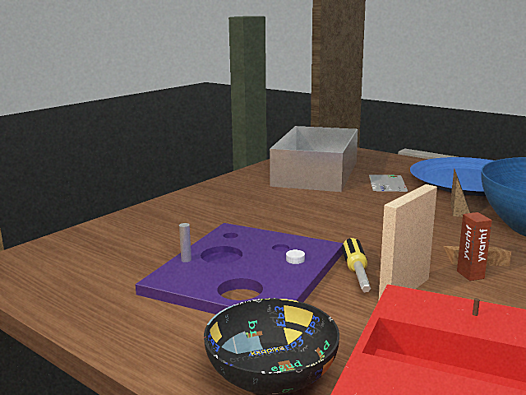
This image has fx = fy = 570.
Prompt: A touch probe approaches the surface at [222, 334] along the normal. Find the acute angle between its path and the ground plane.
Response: 29°

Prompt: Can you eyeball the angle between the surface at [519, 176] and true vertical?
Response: 23°

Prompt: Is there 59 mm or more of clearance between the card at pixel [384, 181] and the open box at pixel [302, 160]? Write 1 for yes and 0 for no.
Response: 0

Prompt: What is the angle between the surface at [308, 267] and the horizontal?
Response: 0°

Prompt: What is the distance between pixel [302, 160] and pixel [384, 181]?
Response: 148 mm

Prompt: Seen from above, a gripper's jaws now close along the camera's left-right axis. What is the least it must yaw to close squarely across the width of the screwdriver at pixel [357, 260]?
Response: 1°

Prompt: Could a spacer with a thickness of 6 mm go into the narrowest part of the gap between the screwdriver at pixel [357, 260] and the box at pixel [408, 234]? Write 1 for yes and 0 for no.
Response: 1

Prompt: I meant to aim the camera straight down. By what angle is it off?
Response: 71°

